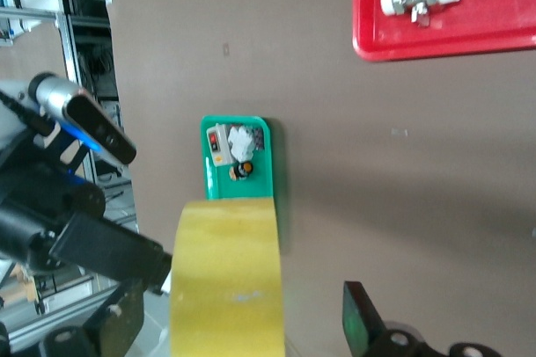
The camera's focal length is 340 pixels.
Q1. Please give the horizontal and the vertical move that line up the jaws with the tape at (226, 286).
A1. Roughly 0.9 centimeters to the left and 0.3 centimeters up.

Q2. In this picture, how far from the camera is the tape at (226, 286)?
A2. Roughly 15.9 centimeters.

